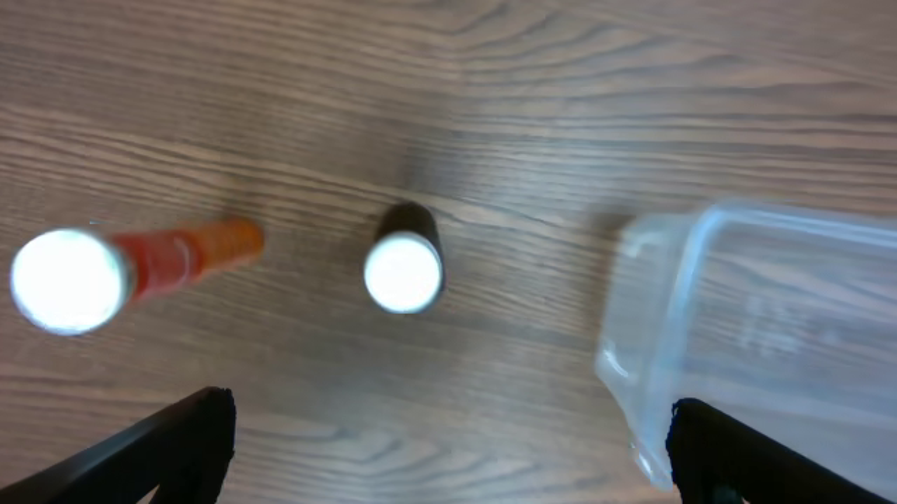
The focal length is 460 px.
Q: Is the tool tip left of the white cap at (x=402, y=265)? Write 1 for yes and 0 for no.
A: 0
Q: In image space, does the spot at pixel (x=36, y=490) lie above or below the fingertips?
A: The spot at pixel (x=36, y=490) appears below the fingertips in the photo.
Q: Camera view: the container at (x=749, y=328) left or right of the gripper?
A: For the container at (x=749, y=328), it's right.
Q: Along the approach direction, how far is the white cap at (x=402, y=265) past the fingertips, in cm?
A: Close to 8.4 cm.
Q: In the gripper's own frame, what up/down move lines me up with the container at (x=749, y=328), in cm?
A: Go 10.2 cm down.
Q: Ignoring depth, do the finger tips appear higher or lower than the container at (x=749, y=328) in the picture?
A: In the picture, the finger tips appear lower than the container at (x=749, y=328).
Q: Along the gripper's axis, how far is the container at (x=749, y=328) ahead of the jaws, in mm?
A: About 173 mm.
